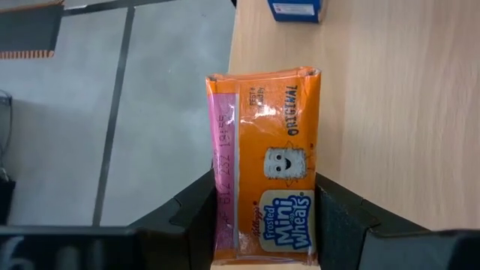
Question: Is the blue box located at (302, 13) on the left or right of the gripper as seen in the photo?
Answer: right

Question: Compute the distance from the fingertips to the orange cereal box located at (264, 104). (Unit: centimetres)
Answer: roughly 4.3 centimeters

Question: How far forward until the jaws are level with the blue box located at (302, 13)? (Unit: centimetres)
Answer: roughly 12.4 centimeters

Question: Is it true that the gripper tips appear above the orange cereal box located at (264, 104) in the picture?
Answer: no

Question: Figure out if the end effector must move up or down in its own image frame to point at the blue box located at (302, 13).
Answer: up

